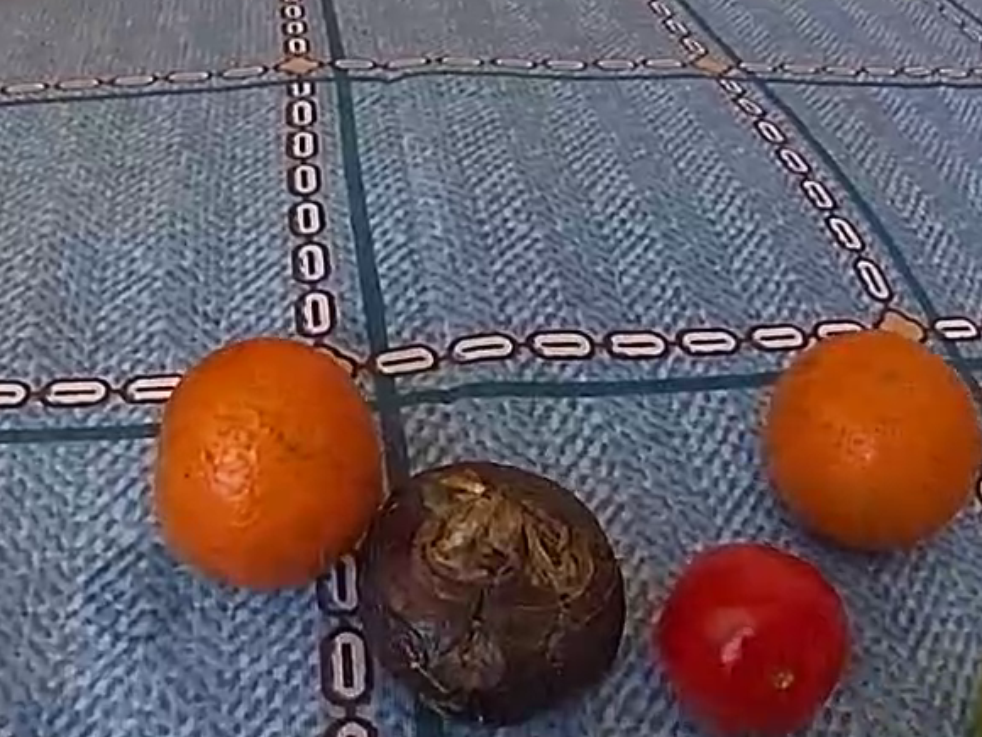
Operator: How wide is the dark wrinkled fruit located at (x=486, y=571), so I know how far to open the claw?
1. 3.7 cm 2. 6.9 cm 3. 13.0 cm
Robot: 1
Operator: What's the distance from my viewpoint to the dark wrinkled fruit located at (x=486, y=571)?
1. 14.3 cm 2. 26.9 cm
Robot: 1
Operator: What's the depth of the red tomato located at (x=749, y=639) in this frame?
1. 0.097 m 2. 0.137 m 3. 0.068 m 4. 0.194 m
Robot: 2
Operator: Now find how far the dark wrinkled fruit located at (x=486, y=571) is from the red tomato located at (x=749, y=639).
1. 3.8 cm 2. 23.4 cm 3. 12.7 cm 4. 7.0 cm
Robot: 1
